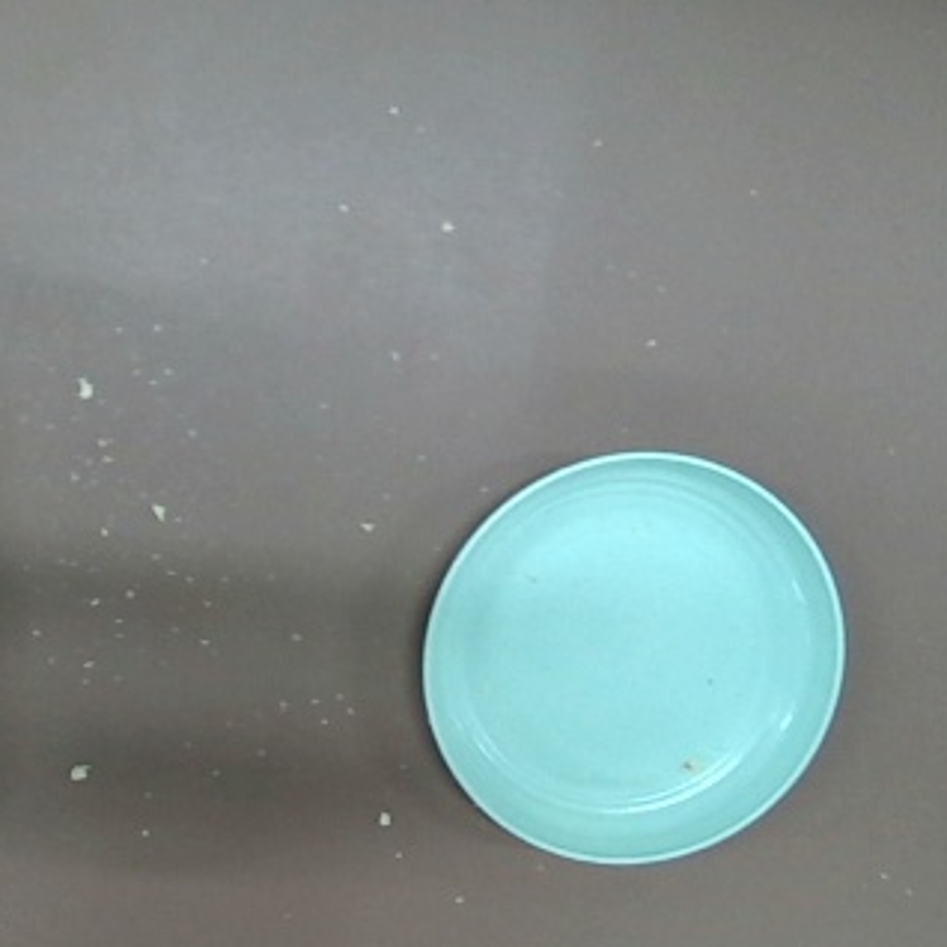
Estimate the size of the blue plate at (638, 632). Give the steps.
True size ≈ 20.0 cm
Edge pixels: (484, 809), (785, 508)
Apparent size = √((785 - 484)² + (809 - 508)²) = 426 px
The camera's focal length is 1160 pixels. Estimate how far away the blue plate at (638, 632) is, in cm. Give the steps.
Depth = focal length × true size / apparent size = 1160 × 20.0 / 426 = 54.5 cm
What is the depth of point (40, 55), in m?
0.51
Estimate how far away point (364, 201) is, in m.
0.52
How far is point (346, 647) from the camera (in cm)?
55.7
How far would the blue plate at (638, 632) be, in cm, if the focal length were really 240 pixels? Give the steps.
Depth = focal length × true size / apparent size = 240 × 20.0 / 426 = 11.3 cm
